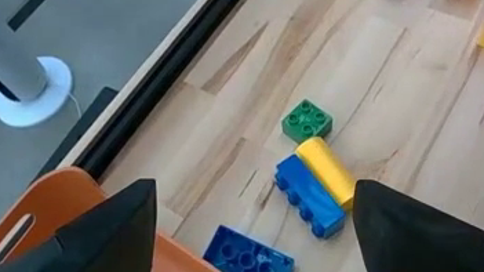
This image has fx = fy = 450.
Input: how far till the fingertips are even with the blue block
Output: Approx. 19.0 cm
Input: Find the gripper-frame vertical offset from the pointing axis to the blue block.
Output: 15.8 cm down
